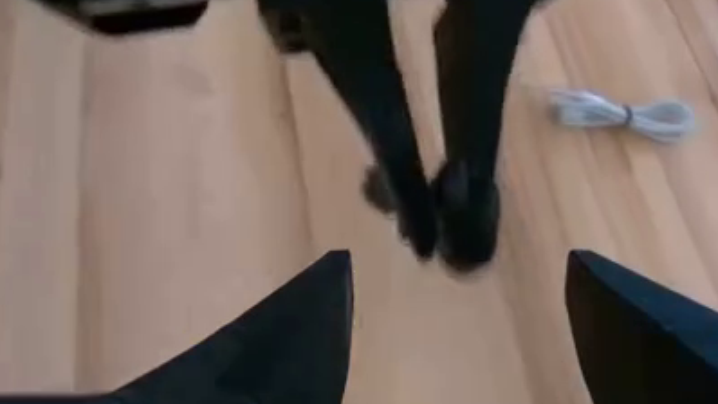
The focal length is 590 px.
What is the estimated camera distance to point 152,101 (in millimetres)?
411

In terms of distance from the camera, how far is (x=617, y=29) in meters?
0.456

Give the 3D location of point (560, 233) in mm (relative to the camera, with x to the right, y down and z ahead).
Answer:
(136, 21, 385)

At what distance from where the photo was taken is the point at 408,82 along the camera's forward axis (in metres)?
0.426

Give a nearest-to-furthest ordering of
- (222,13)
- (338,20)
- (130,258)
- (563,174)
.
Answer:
1. (338,20)
2. (130,258)
3. (563,174)
4. (222,13)

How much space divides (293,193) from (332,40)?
10.05 inches

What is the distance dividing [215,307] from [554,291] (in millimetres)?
210

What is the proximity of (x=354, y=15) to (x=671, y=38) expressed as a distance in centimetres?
42.4

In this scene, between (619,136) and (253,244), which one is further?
(619,136)

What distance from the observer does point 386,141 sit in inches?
5.75

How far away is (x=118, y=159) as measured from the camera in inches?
15.47

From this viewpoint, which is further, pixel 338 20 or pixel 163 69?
pixel 163 69

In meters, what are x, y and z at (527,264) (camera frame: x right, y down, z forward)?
(0.110, 0.041, 0.376)

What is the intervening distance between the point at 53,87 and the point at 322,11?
34.4 cm

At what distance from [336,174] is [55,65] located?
0.211 meters

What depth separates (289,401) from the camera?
2.68 inches

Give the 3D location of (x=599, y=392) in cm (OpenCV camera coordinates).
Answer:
(3.8, 3.0, 9.0)

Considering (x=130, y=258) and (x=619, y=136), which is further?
(x=619, y=136)

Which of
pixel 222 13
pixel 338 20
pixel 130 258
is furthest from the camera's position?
pixel 222 13

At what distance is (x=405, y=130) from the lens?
14.6cm

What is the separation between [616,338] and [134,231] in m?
0.339

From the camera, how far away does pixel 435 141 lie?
1.349 feet

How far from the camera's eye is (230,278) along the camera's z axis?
36.5cm
